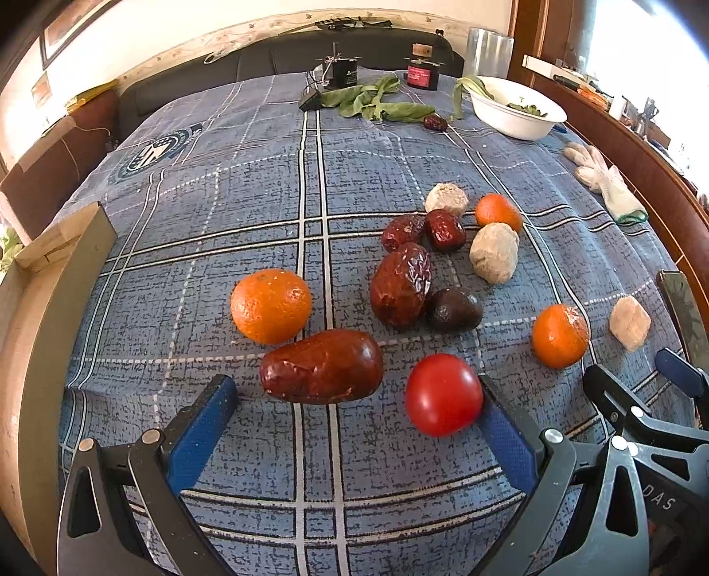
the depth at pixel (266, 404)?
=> The camera is 104 millimetres from pixel (266, 404).
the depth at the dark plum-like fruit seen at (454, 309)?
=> The camera is 112 millimetres from the dark plum-like fruit seen at (454, 309).
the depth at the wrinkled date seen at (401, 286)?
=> The camera is 112 millimetres from the wrinkled date seen at (401, 286).
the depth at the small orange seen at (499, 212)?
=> The camera is 141 millimetres from the small orange seen at (499, 212).
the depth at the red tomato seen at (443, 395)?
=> The camera is 88 millimetres from the red tomato seen at (443, 395).
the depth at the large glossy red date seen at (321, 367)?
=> The camera is 91 millimetres from the large glossy red date seen at (321, 367).
